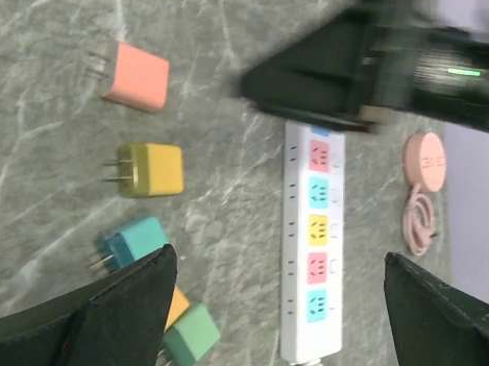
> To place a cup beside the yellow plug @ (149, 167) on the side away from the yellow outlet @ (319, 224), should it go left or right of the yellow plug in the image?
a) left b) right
a
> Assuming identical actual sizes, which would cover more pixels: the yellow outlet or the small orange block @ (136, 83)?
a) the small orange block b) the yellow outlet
a
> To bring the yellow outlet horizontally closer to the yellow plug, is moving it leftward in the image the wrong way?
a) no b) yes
a
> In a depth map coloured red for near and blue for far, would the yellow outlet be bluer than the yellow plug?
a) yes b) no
a
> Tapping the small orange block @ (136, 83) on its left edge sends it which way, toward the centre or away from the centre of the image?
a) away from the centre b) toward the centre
b
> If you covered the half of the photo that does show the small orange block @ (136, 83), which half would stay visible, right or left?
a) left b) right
b
